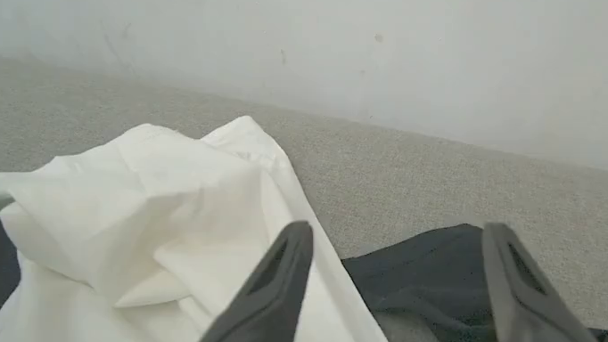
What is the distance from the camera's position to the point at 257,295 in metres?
0.09

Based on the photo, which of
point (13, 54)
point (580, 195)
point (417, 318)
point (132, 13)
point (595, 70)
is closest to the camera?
point (417, 318)

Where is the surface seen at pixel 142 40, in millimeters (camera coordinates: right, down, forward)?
(-220, -181, 669)

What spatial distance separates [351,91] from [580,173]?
30.9 cm

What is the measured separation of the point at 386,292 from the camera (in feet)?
0.83

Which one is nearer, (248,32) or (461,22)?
(461,22)

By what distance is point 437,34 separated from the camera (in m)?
0.50

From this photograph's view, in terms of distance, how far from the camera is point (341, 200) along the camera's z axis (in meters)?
0.33

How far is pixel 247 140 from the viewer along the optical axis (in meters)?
0.38

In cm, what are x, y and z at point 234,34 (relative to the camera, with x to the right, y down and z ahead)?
(-8.7, -17.7, 60.4)

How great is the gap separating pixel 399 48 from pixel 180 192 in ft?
1.17

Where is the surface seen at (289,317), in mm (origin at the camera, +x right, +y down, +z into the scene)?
(-3, 29, 87)

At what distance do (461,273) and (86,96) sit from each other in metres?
0.40

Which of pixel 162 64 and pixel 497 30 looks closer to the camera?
pixel 497 30

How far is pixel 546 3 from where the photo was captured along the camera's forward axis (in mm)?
427

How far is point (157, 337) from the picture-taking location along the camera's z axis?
241mm

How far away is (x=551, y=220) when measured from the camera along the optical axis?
1.032 feet

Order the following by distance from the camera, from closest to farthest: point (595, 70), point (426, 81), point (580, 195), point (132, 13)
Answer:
1. point (580, 195)
2. point (595, 70)
3. point (426, 81)
4. point (132, 13)

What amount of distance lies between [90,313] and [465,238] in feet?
0.71

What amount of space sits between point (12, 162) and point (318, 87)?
34.5cm

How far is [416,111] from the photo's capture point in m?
0.57

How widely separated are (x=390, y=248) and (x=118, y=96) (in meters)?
0.33

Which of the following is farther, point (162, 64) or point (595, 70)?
point (162, 64)
